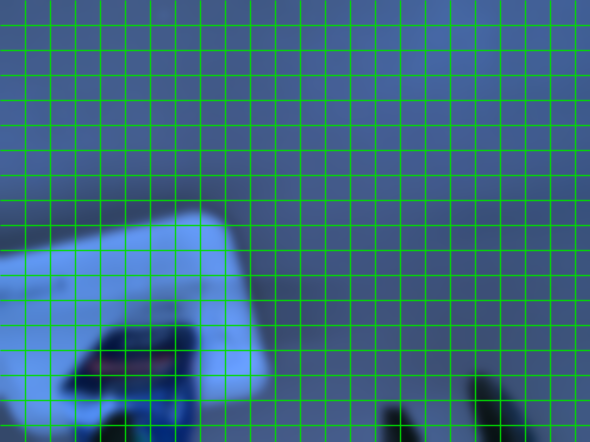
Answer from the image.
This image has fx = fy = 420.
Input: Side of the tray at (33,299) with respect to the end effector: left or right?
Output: left
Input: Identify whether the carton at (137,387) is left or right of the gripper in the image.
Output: left
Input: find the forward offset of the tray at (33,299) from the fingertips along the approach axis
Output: 28.3 centimeters
